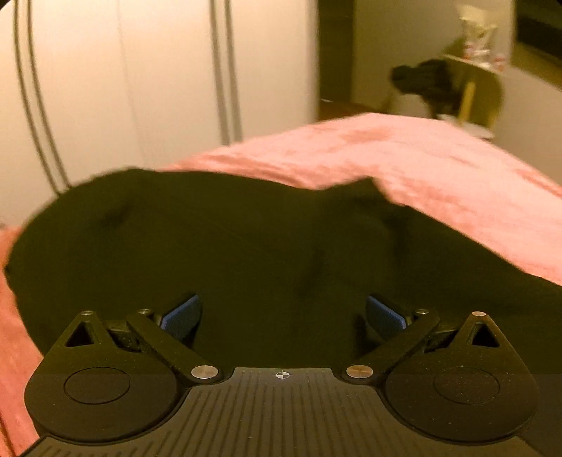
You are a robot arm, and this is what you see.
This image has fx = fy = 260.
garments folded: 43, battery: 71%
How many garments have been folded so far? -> 43 garments
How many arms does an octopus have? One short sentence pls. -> An octopus has eight arms.
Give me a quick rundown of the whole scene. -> A dark, rumpled piece of fabric is spread over a pink surface that looks like a bed. Two black gripper fingers poke in at the bottom, and the background is blurry, with pale panels at the left and a wooden piece of furniture at the top right.
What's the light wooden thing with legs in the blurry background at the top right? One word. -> Stool
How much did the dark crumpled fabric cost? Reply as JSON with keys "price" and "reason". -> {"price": null, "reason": "can't tell the price from a photo"}
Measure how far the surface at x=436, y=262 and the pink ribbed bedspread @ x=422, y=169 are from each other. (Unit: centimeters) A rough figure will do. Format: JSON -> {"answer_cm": 19}
